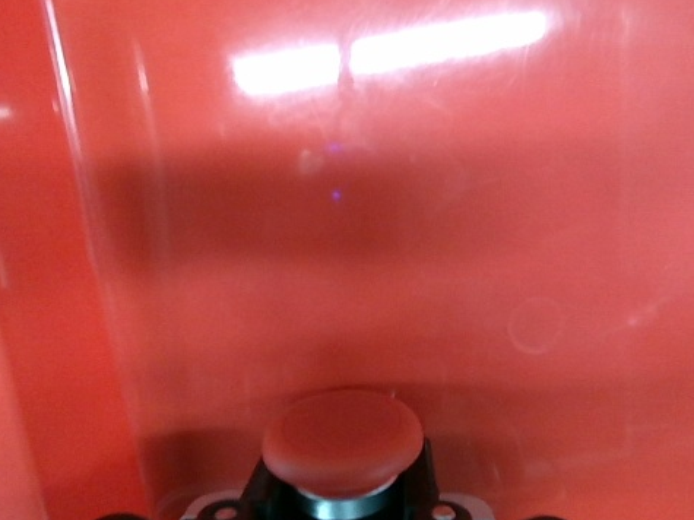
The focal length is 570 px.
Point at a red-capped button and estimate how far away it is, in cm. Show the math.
Location: (341, 443)
Opposite edges: (263, 444), (421, 444)
Span in the image = 421 − 263 = 158 px
Real span ≈ 3.6 cm
Depth = focal length × real span / span in the image = 570 × 3.6 / 158 = 13.0 cm
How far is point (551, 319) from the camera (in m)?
0.152
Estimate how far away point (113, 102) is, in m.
0.133
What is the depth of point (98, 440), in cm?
14.1
